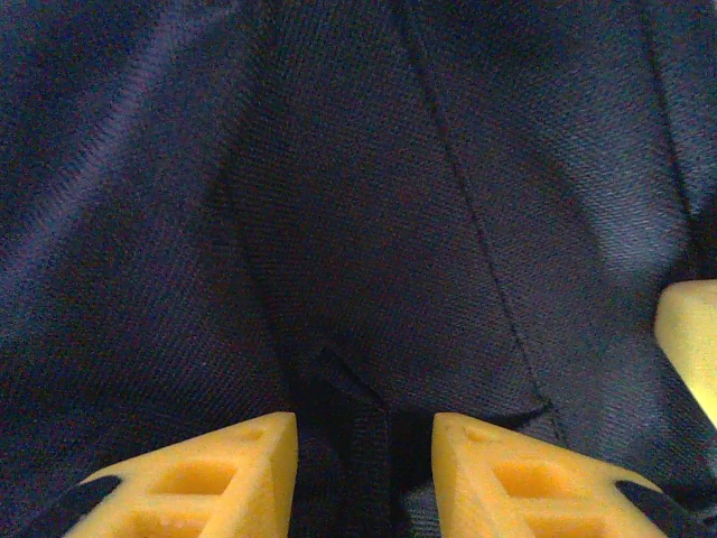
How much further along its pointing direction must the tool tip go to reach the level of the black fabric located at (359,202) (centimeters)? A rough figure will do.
Around 2 centimeters forward.
